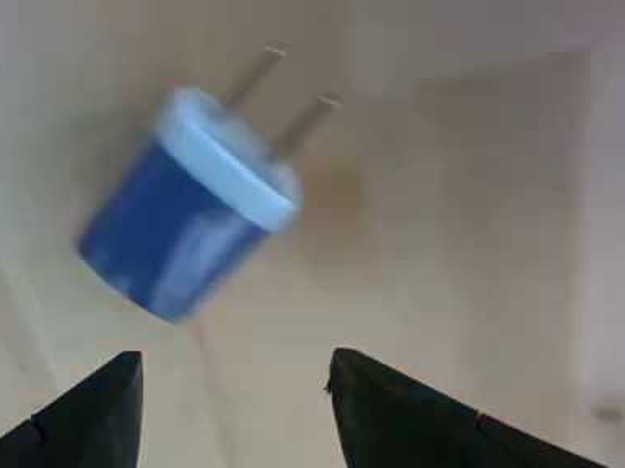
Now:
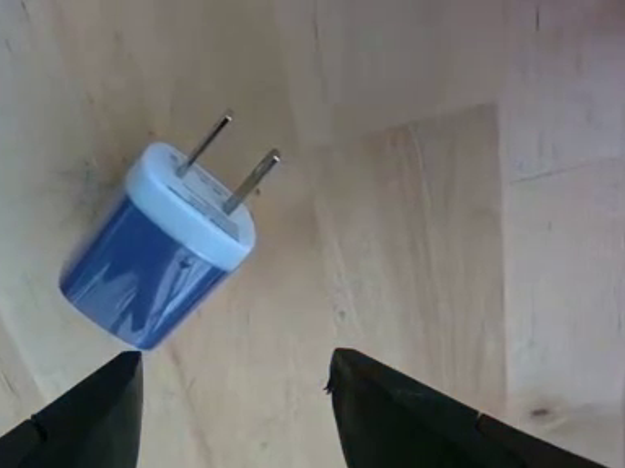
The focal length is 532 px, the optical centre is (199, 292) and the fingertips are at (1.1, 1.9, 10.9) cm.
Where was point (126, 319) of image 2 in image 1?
[150, 284]
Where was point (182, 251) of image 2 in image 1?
[216, 204]
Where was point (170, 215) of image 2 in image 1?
[203, 160]
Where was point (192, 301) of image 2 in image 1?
[226, 266]
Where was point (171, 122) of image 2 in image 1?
[206, 74]
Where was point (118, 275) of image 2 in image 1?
[143, 230]
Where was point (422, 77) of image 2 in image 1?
[502, 19]
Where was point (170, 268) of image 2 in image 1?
[202, 224]
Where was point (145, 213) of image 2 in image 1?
[175, 158]
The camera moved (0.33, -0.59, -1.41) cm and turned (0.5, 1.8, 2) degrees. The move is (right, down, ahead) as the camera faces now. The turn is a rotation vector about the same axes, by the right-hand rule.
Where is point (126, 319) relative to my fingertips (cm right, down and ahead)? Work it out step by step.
Match in image 1: (150, 284)
Lens distortion: small
Corrected for the turn = (150, 284) rotated by (-0.5, -1.8, -2) degrees = (133, 291)
Parallax in y = 291 − 319 = -28 px
Pixels from centre = 291 − 292 = -1 px
Depth = (focal length × move down − pixels from centre × move ahead) ÷ parallax = (532 × (-0.59) − (-1) × (-1.41)) ÷ (-28) = (-313.88 − 1.41) ÷ (-28) = -315.29 ÷ (-28) = 11.3 cm
Right of the camera = (x − centre x) × depth ÷ focal length = (126 − 199) × 11.3 ÷ 532 = -1.6 cm
Down from the camera = (y − centre y) × depth ÷ focal length = (319 − 292) × 11.3 ÷ 532 = 0.6 cm
Offset = (right, down, depth) − fingertips = (-1.6, 0.6, 11.3) − (1.1, 1.9, 10.9) = (-2.7, -1.3, 0.4) cm
Is that point where the fingertips would close? maybe
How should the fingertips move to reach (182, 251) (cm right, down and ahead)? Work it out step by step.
Match in image 1: (216, 204)
Lens distortion: small
Corrected for the turn = (216, 204) rotated by (-0.5, -1.8, -2) degrees = (196, 209)
Parallax in y = 209 − 251 = -42 px
Pixels from centre = 209 − 292 = -83 px
Depth = (focal length × move down − pixels from centre × move ahead) ÷ parallax = (532 × (-0.59) − (-83) × (-1.41)) ÷ (-42) = (-313.88 − 117.03) ÷ (-42) = -430.91 ÷ (-42) = 10.3 cm
Right of the camera = (x − centre x) × depth ÷ focal length = (182 − 199) × 10.3 ÷ 532 = -0.3 cm
Down from the camera = (y − centre y) × depth ÷ focal length = (251 − 292) × 10.3 ÷ 532 = -0.8 cm
Offset = (right, down, depth) − fingertips = (-0.3, -0.8, 10.3) − (1.1, 1.9, 10.9) = (-1.4, -2.7, -0.6) cm
Is that point where the fingertips would close? no
